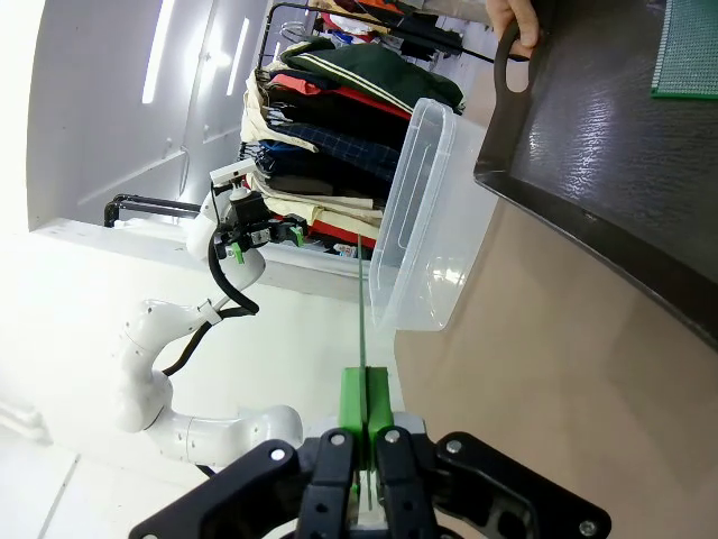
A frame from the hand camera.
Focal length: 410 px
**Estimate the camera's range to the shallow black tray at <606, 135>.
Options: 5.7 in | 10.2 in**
10.2 in

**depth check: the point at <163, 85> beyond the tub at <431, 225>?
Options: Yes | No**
Yes

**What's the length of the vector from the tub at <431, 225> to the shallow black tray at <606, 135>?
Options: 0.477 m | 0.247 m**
0.247 m

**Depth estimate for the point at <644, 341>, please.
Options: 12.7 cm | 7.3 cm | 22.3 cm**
22.3 cm

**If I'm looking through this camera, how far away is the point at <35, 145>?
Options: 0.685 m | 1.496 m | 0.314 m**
1.496 m

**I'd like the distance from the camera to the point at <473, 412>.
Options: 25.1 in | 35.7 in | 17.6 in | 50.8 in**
17.6 in

